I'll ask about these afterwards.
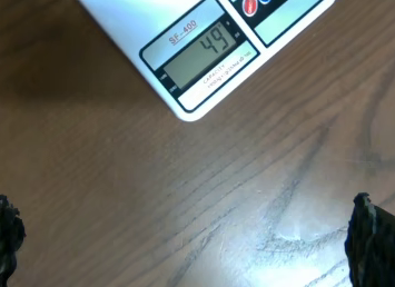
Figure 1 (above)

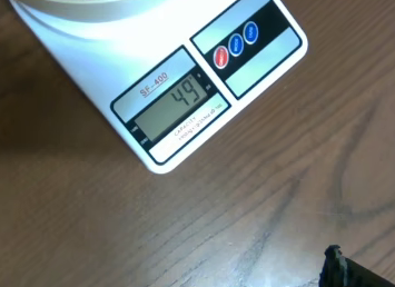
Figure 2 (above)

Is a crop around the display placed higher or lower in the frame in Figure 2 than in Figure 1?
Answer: lower
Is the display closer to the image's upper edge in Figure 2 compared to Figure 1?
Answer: no
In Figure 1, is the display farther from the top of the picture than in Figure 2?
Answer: no
